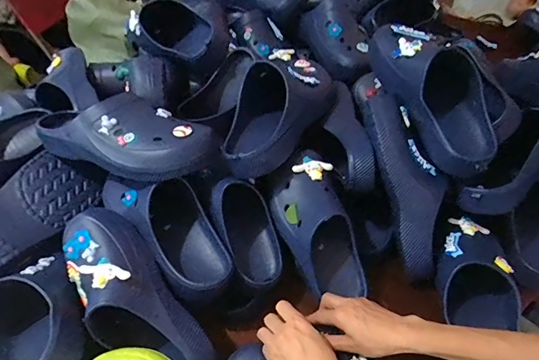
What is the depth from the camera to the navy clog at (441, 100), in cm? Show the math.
Edges: (390, 24), (483, 170)
Actual size across the line of sight: about 25.4 cm
Apparent size = sqrt((483 - 390)^2 + (170 - 24)^2) = 173 px
Focal length: about 390 px
Distance from the camera = focal length * actual size / apparent size = 390 * 25.4 / 173 = 57.3 cm
